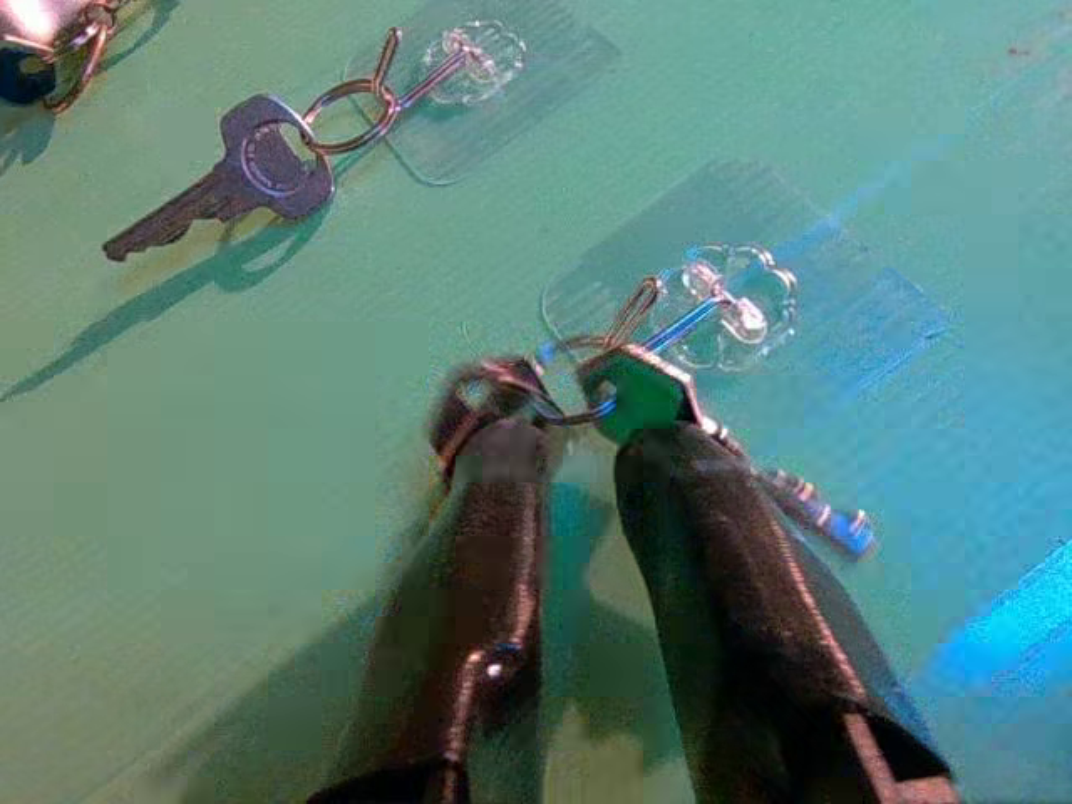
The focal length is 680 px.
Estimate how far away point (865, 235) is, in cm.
12.0
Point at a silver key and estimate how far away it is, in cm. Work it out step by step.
Location: (258, 171)
Opposite edges: (106, 254), (290, 150)
Apparent size = √((290 − 106)² + (254 − 150)²) = 211 px
Physical size ≈ 4.4 cm
Depth = focal length × physical size ÷ apparent size = 680 × 4.4 ÷ 211 = 14.2 cm
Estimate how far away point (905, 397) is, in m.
0.109
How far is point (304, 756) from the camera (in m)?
0.108
